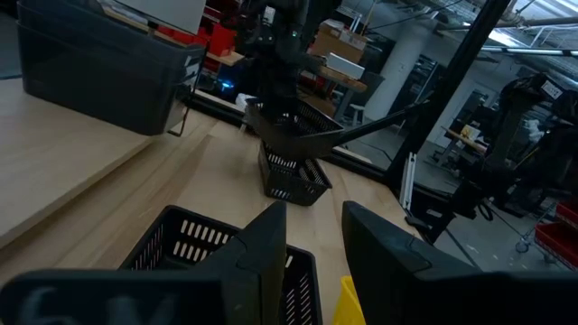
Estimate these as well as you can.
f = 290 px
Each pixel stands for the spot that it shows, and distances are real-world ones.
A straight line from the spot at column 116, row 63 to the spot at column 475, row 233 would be 3565 mm long.
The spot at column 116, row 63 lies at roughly 359 mm from the camera.
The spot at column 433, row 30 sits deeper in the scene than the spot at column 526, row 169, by 3645 mm.
